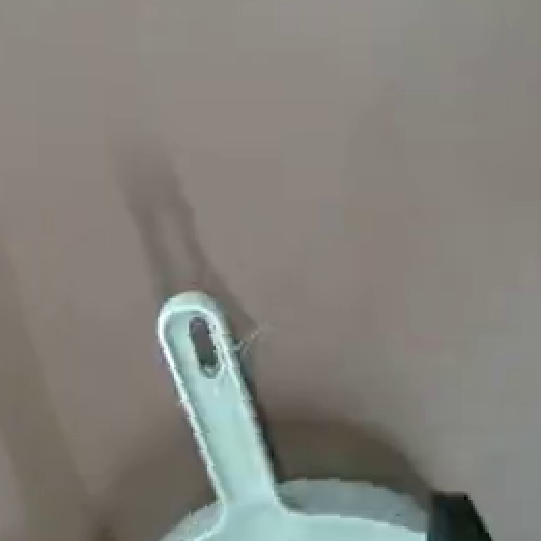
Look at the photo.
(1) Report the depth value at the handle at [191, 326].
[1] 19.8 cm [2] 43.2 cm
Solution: [2]
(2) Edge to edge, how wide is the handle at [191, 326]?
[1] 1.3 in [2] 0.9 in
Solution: [1]
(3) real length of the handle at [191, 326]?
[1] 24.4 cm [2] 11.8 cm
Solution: [2]
